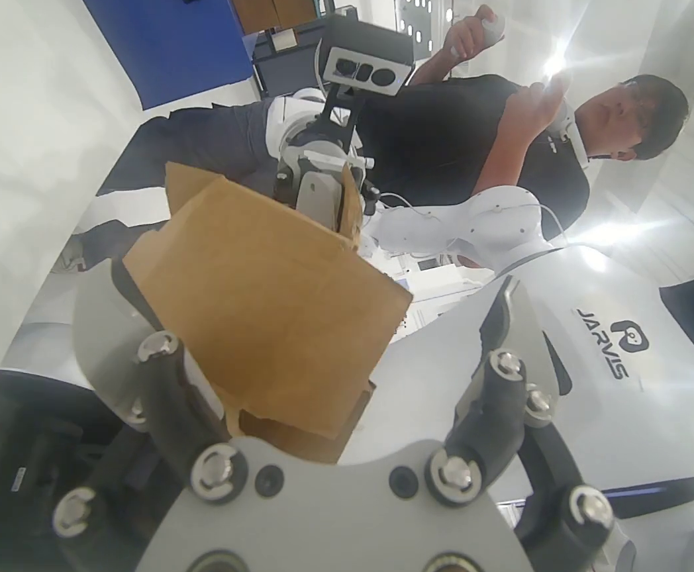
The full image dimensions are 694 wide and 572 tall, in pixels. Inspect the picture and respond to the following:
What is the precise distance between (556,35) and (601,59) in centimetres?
81.9

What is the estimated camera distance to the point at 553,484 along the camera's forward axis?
0.071m

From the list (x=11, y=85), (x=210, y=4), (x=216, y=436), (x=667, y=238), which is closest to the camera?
(x=216, y=436)

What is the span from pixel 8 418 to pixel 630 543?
0.918 m

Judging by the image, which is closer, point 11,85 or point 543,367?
point 543,367

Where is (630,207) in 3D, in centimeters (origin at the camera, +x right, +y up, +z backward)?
(410.0, 111.6, -437.5)

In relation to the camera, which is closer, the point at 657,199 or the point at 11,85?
the point at 11,85

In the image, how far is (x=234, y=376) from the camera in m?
0.125

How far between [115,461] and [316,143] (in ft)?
0.859

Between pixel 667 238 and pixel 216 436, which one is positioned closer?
pixel 216 436

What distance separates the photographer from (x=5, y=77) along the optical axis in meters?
0.255

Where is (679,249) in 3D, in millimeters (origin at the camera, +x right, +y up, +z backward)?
(4144, 429, -3726)

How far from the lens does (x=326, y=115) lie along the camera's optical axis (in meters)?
0.287

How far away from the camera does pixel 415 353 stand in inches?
16.98

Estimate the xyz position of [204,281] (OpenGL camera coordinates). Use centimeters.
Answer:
(-5.5, 0.2, -12.2)

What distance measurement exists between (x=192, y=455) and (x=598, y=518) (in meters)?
0.084

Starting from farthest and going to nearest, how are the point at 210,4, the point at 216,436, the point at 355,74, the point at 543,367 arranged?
1. the point at 210,4
2. the point at 355,74
3. the point at 543,367
4. the point at 216,436

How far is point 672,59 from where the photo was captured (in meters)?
3.370

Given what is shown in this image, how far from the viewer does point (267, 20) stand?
61.2 cm

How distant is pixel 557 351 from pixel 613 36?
5914mm

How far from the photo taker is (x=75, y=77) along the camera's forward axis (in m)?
0.345

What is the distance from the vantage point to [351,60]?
20.9 cm
